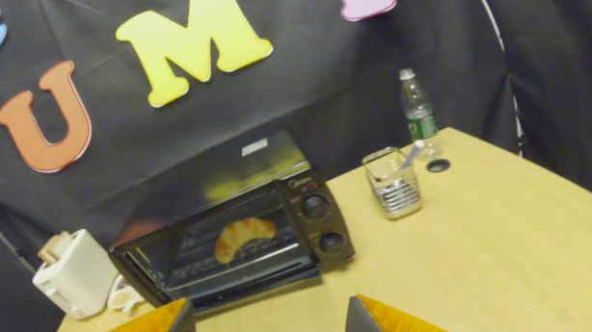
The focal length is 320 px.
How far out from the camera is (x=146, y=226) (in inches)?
16.92

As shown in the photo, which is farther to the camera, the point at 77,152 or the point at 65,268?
the point at 77,152

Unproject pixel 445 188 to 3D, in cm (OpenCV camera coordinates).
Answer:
(29.2, 4.5, 55.3)

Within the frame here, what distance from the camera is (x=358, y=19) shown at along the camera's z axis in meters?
0.773

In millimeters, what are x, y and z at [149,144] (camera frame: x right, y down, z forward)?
(-398, -71, 784)

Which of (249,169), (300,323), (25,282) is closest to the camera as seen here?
(300,323)

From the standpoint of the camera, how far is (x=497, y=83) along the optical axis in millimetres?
875

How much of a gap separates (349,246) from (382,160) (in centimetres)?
21.0

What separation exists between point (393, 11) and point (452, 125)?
438 mm

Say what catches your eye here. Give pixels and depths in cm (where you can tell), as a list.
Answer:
- glass holder [392, 182]
- croissant [243, 237]: 52.1 cm
- water bottle [417, 105]

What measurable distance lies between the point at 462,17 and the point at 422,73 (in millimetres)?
294

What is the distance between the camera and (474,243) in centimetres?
39.3

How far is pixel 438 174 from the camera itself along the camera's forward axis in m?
0.608

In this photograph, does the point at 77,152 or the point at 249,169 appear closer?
the point at 249,169

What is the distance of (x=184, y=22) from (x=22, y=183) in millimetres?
720

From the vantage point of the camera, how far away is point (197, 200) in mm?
452

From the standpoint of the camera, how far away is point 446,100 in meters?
0.872

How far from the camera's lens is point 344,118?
2.798 feet
